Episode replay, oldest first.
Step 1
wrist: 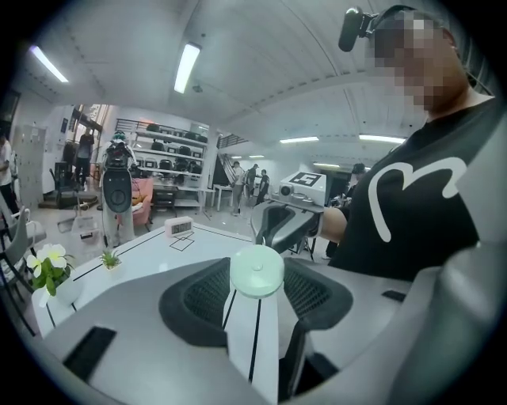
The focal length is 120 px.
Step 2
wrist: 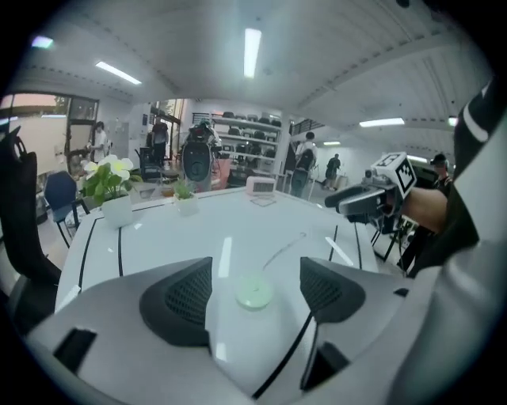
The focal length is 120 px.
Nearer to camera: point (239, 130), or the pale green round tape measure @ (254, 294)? pale green round tape measure @ (254, 294)
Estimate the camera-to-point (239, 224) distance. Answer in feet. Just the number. 1.0
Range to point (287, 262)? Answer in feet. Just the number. 0.7
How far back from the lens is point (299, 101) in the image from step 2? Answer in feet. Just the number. 9.0
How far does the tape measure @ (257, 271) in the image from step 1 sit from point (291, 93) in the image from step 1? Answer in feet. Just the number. 8.7
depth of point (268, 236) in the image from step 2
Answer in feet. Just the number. 0.9
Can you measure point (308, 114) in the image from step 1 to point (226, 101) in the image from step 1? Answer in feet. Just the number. 6.4
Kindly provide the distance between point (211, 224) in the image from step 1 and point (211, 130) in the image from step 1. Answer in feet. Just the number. 9.5
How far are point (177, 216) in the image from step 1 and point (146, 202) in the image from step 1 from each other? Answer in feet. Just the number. 3.5
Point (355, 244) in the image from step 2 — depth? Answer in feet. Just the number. 0.9
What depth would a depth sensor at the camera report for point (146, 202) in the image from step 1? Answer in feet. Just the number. 5.0
